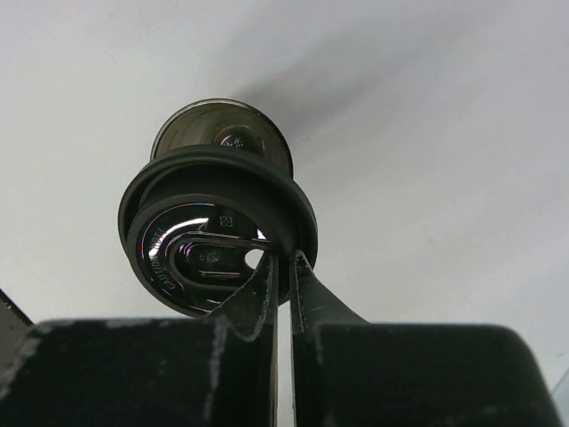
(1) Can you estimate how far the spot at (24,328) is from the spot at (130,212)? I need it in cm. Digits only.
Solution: 31.3
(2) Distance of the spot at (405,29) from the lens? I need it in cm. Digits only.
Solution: 27.8
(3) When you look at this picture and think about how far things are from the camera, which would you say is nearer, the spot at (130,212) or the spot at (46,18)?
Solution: spot at (130,212)
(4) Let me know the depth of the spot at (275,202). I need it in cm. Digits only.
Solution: 14.1
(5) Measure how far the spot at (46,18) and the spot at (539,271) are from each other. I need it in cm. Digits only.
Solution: 49.8
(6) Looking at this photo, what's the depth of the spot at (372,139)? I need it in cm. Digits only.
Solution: 30.5
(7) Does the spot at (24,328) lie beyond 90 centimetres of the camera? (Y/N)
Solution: N.
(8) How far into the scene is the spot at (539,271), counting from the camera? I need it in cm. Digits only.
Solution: 34.8
